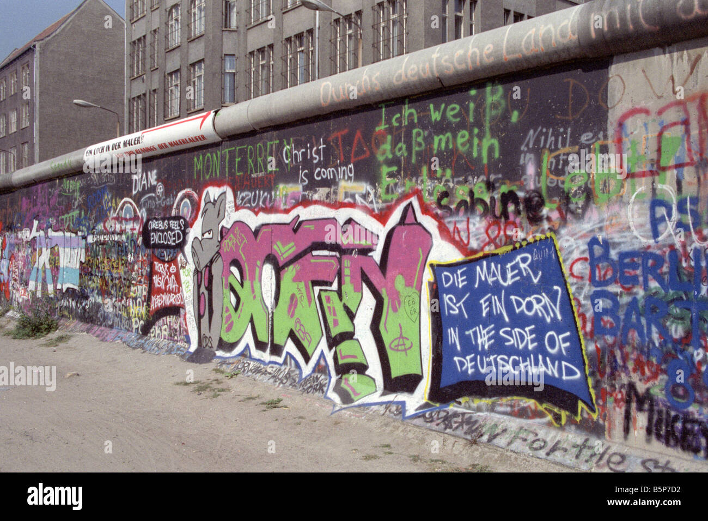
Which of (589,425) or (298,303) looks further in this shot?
(298,303)

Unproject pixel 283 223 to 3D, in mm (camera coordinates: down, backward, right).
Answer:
(-452, -7609, -854)

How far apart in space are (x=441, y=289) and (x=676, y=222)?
2.06 metres

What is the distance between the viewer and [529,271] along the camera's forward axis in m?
5.01

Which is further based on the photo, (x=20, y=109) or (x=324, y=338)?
(x=20, y=109)

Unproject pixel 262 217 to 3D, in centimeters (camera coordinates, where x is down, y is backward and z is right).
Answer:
(-55, -794, -115)

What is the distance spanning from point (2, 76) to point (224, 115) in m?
46.8

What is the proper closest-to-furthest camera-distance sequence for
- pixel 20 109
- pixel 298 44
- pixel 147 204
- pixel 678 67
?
pixel 678 67 → pixel 147 204 → pixel 298 44 → pixel 20 109

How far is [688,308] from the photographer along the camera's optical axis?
416 centimetres

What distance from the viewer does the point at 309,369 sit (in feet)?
23.4

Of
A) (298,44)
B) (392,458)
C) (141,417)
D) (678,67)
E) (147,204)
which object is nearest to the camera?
(678,67)

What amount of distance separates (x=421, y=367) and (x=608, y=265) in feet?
6.66

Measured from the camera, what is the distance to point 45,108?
40219 millimetres

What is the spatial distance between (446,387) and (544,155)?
85.8 inches

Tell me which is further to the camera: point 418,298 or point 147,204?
point 147,204

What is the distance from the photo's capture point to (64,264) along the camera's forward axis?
43.9 feet

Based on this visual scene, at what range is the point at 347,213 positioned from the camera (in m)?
6.68

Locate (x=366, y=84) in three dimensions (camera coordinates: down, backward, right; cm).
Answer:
(-178, -635, 12)

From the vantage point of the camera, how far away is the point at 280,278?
7.62 meters

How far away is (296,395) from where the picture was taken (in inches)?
275

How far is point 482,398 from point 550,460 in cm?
83

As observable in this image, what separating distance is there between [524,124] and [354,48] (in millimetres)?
22154

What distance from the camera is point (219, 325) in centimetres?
875
